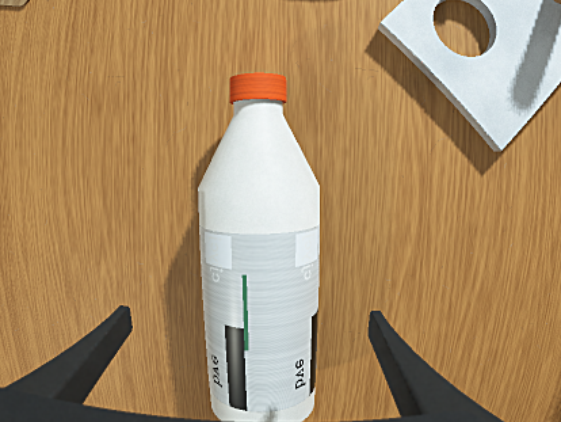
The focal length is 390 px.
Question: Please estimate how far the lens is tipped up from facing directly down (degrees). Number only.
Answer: 11

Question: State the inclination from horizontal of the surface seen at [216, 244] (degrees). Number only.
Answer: 32

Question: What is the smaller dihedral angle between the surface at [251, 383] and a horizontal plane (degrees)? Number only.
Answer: 0

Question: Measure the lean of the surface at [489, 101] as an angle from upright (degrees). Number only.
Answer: 90

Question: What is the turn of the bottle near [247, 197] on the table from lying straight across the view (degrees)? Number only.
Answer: 90

